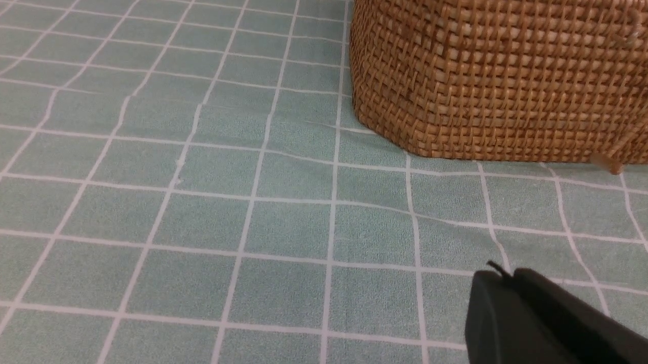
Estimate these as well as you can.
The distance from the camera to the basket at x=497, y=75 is 10.5 inches.
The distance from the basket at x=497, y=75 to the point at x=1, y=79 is 13.3 inches.
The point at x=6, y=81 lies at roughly 13.0 inches from the camera.
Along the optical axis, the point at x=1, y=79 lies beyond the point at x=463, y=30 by 3.2 inches.
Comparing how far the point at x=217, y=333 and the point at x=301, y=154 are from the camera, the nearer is the point at x=217, y=333.
